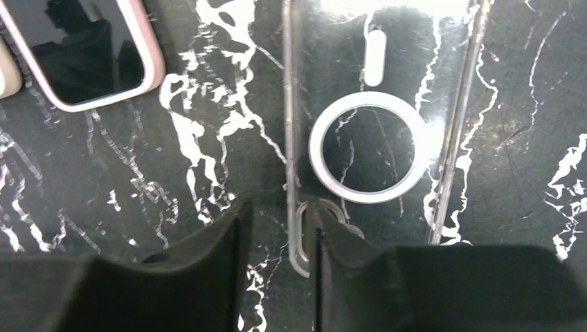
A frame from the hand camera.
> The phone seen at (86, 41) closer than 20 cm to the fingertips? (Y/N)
Y
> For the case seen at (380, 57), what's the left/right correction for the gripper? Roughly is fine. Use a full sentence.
Centering the tool tip on the case seen at (380, 57) calls for a sideways translation of 5 cm right.
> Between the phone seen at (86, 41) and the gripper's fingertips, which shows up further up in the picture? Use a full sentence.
The phone seen at (86, 41) is further up in the picture.
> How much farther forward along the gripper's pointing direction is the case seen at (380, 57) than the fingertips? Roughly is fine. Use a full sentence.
The approach-axis offset between the TCP and the case seen at (380, 57) is 4 cm.
